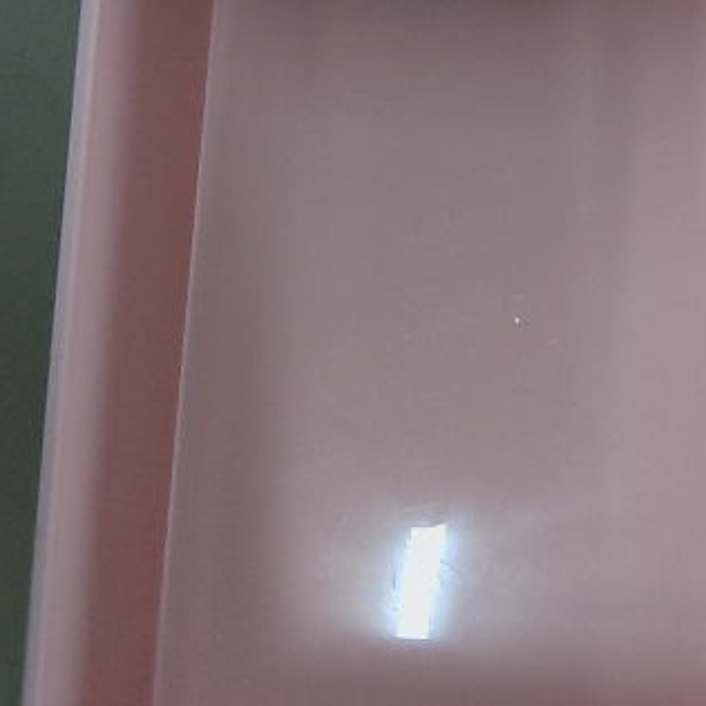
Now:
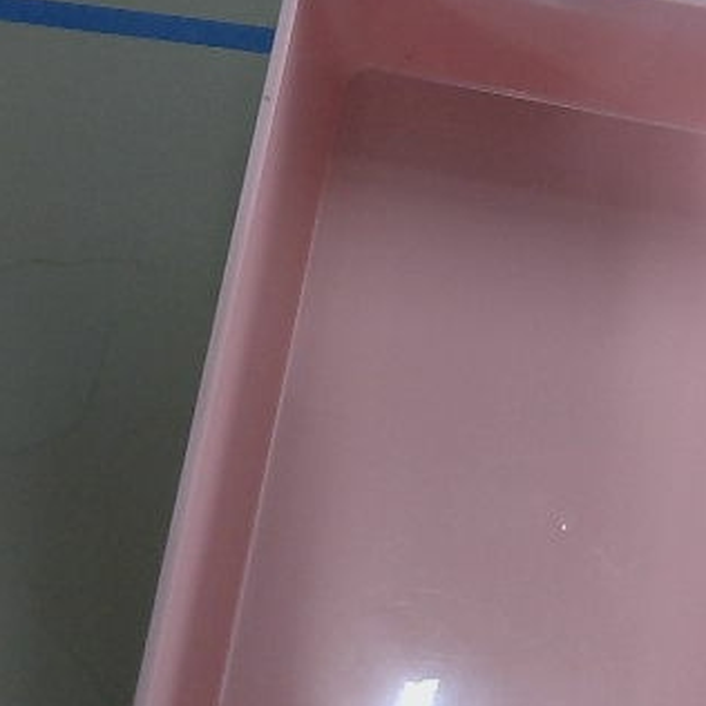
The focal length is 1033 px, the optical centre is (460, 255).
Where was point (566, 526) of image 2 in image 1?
[520, 318]
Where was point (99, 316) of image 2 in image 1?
out of view
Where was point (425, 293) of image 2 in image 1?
[345, 83]
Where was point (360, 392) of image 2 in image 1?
[286, 196]
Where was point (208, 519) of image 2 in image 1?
[110, 327]
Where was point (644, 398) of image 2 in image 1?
[594, 176]
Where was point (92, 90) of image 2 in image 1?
out of view
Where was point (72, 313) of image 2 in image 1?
out of view
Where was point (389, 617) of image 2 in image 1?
[342, 429]
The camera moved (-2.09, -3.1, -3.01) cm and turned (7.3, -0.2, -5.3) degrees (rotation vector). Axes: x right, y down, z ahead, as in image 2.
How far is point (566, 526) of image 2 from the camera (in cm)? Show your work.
In image 1: (520, 318)
Lens distortion: small
With the camera's turn undone = (520, 318) rotated by (-7.3, 0.2, 5.3) degrees = (512, 457)
Parallax in y = 457 - 526 = -69 px
Pixels from centre = 457 - 255 = 202 px
Depth = (focal length * move down - pixels from centre * move ahead) / parallax = (1033 * (-3.1) - 202 * (-3.01)) / (-69) = (-3202.3 - (-608.02)) / (-69) = -2594.28 / (-69) = 37.6 cm
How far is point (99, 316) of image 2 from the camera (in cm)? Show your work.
In image 1: out of view, so can't triangulate
Depth ≈ 37.8 cm
